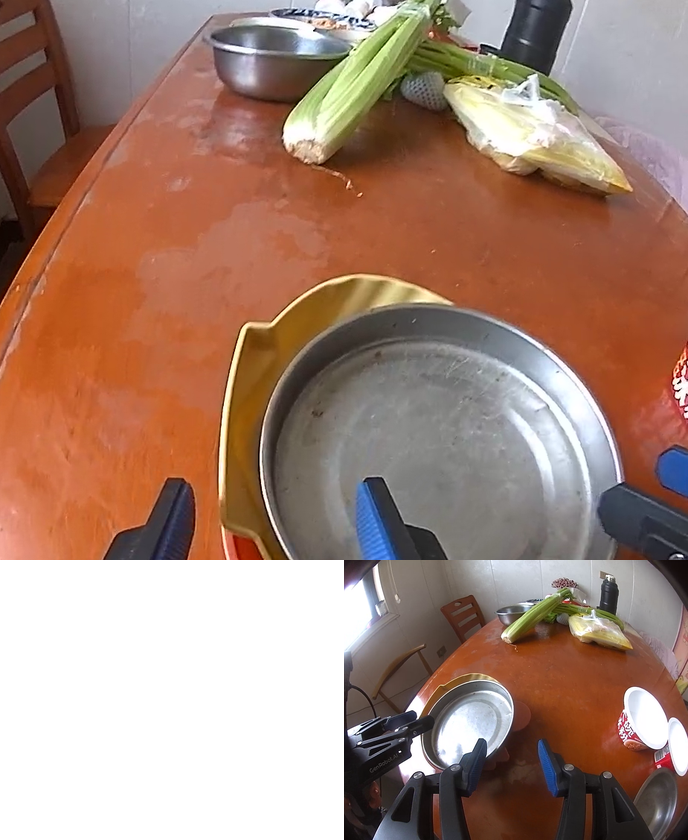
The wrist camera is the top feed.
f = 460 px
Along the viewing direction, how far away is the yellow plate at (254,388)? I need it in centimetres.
14.9
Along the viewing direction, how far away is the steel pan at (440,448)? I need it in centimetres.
16.1
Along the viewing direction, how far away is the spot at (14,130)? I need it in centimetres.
97.0
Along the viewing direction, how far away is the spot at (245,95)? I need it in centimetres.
46.5
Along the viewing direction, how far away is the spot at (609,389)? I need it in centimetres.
25.3
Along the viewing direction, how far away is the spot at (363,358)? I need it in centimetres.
17.7
